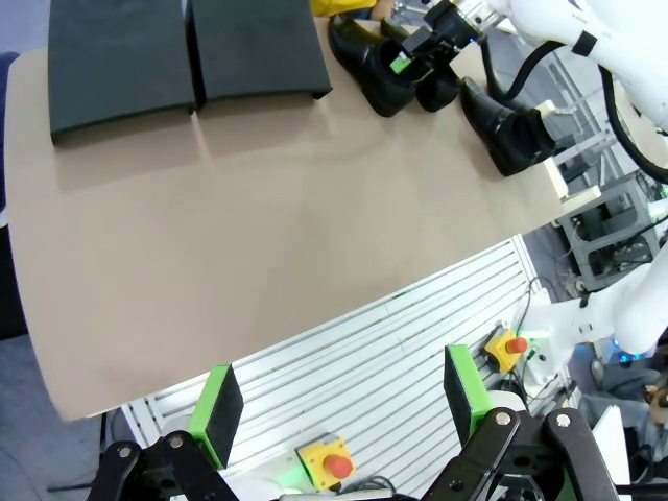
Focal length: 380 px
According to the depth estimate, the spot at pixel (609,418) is 86.7 centimeters from the camera.
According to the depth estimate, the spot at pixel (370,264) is 60.8 centimeters from the camera.
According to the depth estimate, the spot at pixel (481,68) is 94.6 centimeters from the camera.
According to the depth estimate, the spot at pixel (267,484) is 53.8 centimeters from the camera.
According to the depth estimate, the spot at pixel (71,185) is 43.3 centimeters from the camera.
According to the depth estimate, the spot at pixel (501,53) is 289.4 centimeters from the camera.
